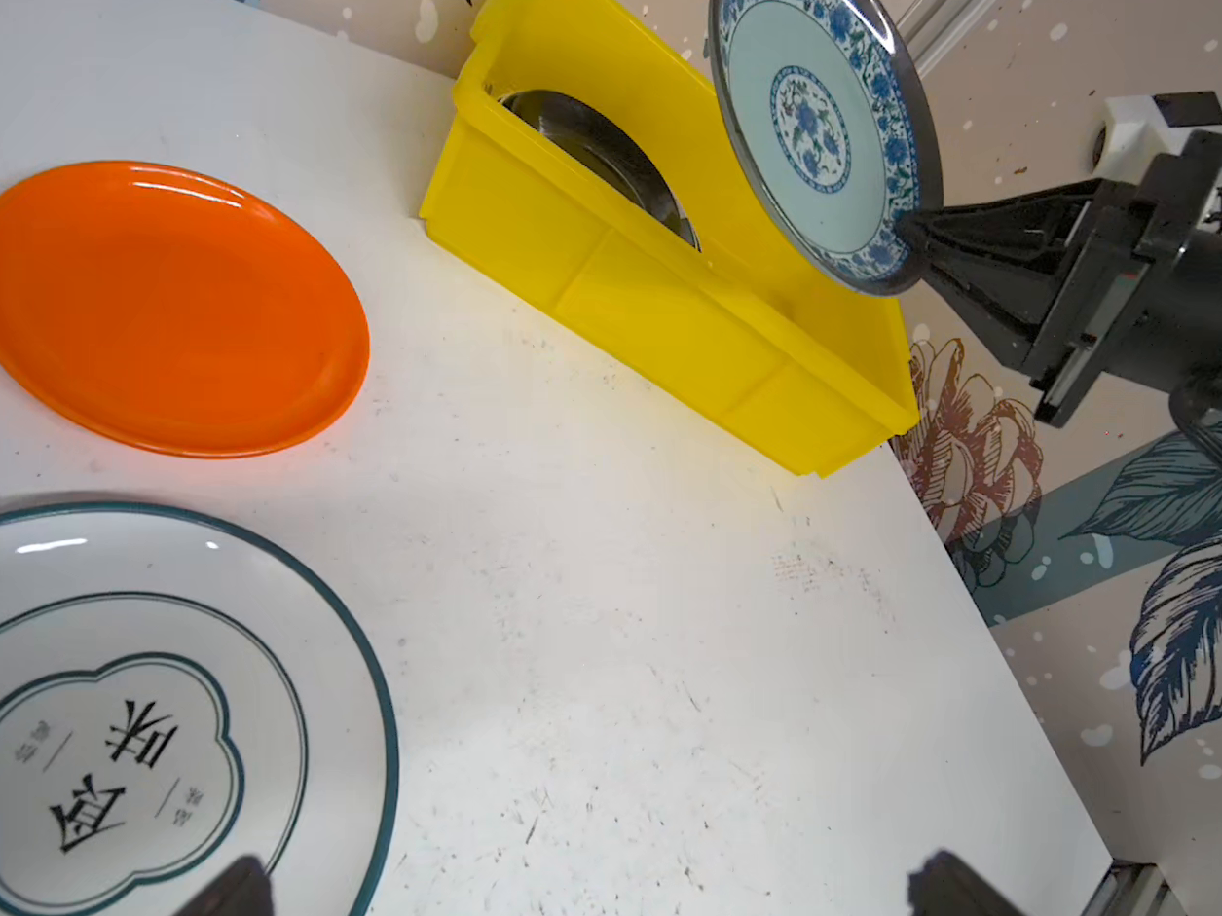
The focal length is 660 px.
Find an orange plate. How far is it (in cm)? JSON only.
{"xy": [157, 299], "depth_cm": 29.6}
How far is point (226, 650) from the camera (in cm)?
25.2
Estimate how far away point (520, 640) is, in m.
0.325
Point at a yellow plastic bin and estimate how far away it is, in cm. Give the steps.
Pixel: (766, 348)
Edges: (464, 67), (889, 436)
Size in pixels = √((889 - 464)² + (436 - 67)²) = 563 px
Physical size ≈ 35.2 cm
Depth = focal length × physical size / size in pixels = 660 × 35.2 / 563 = 41.3 cm
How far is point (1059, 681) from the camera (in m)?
0.614
